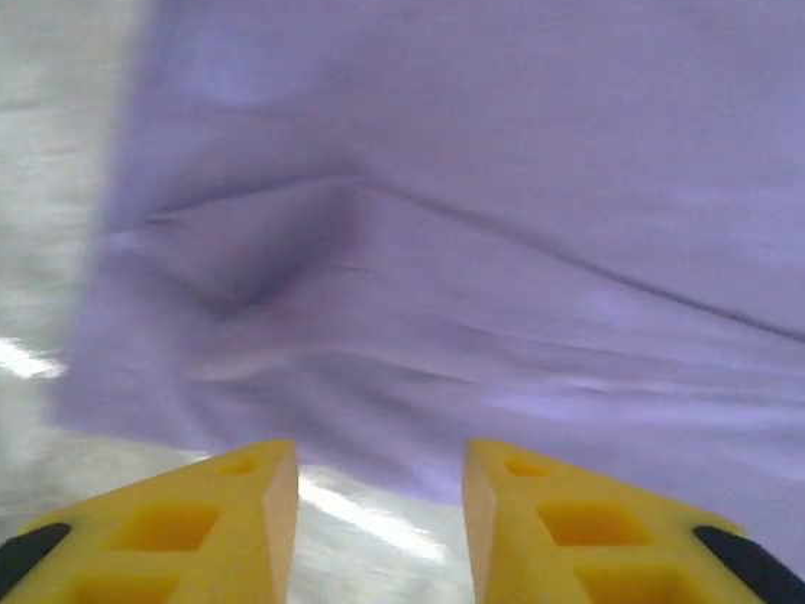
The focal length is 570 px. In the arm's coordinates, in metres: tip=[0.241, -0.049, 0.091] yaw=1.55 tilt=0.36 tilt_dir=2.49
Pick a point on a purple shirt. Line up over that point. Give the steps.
Purple shirt: pixel (510, 200)
Where the gripper would land: (319, 328)
Error right in the picture ≈ 0.063 m
Error up in the picture ≈ 0.038 m
Picture right, in the arm's axes = (cos(yaw), sin(yaw)) = (cos(1.55), sin(1.55)) = (0.021, 1.000)
Picture up, in the arm's axes = (-sin(yaw), cos(yaw)) = (-1.000, 0.021)
Move = error right · picture right + error up · picture up = 0.063 · (0.021, 1.000) + 0.038 · (-1.000, 0.021) = (-0.037, 0.064) m
Goal = tip + move = (0.241, -0.049) + (-0.037, 0.064) = (0.204, 0.015) m
Distance to move = √((-0.037)² + 0.064²) = 0.074 m
Lined up to begin with (within 0.02 m)? 0.074 ≥ 0.02, so no
